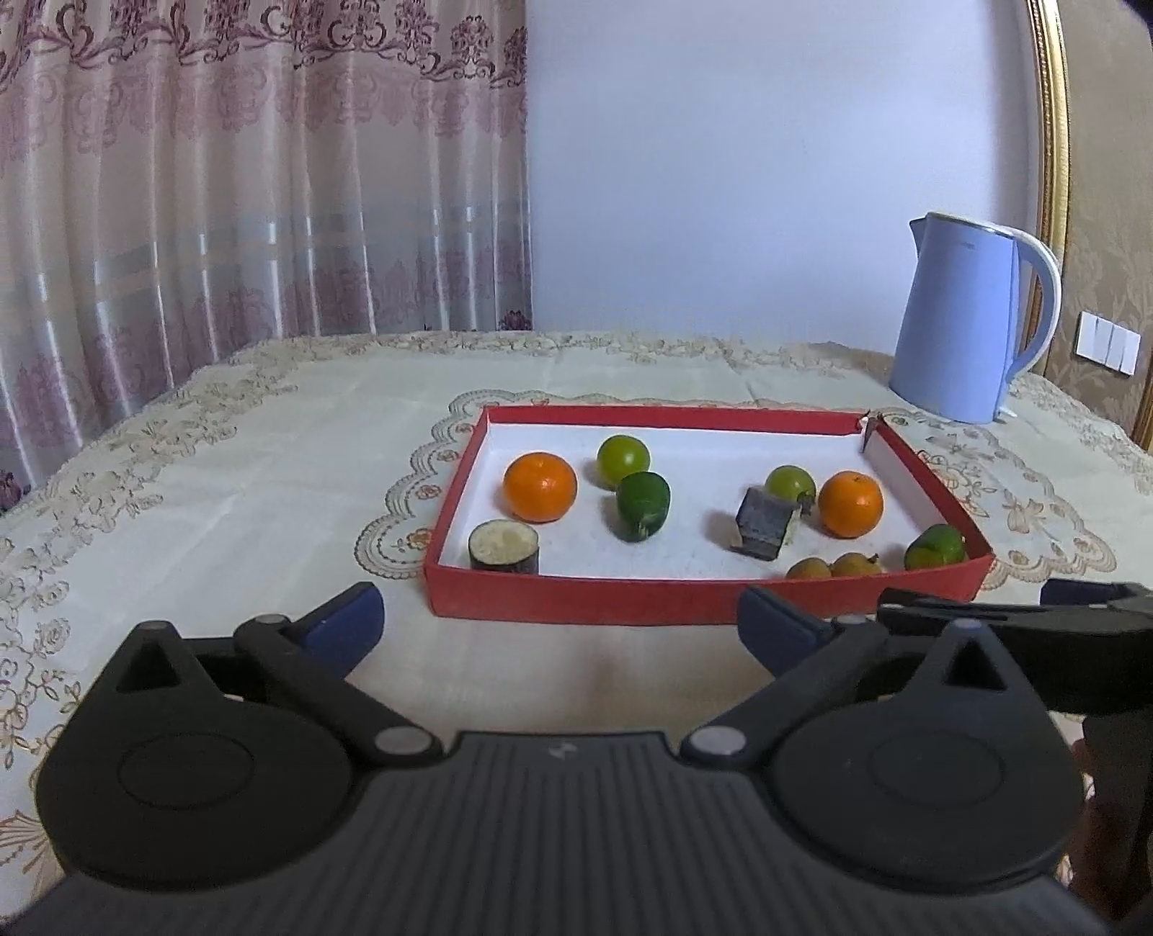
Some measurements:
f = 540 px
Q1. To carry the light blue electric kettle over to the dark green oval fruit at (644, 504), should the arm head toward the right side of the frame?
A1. no

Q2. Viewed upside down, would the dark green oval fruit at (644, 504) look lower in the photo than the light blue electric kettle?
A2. no

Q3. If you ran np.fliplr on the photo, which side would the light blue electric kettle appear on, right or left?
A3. left

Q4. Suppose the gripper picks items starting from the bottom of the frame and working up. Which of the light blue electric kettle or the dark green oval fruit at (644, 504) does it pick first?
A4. the dark green oval fruit

